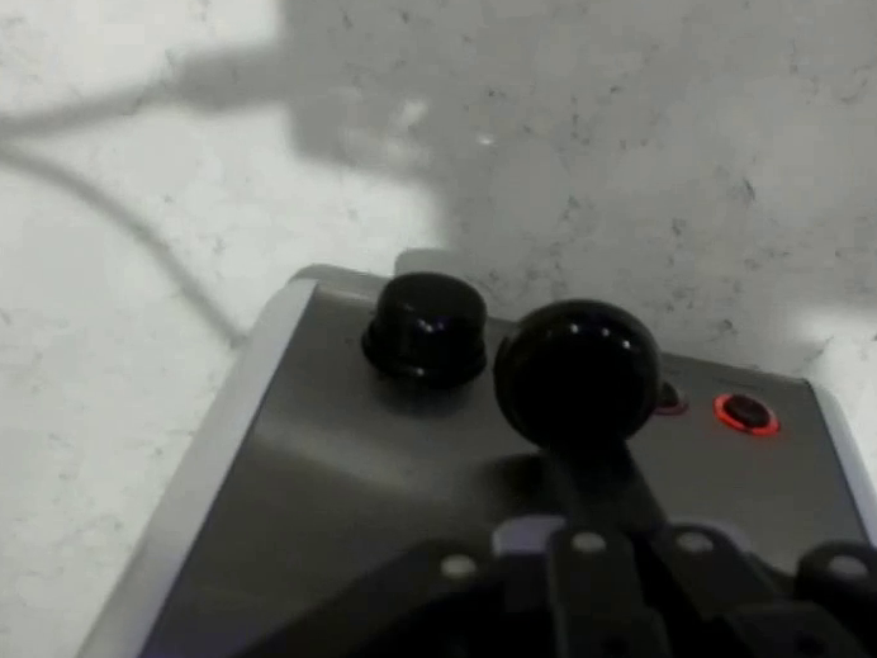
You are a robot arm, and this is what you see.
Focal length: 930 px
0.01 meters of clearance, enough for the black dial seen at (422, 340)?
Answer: No
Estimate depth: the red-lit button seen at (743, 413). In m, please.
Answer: Approximately 0.219 meters.
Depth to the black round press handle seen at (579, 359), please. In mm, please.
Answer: Roughly 178 millimeters.
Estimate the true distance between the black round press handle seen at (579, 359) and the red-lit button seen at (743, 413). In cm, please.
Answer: Just about 6.2 centimeters.
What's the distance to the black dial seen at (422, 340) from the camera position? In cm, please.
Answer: The black dial seen at (422, 340) sits about 20.8 centimeters away.
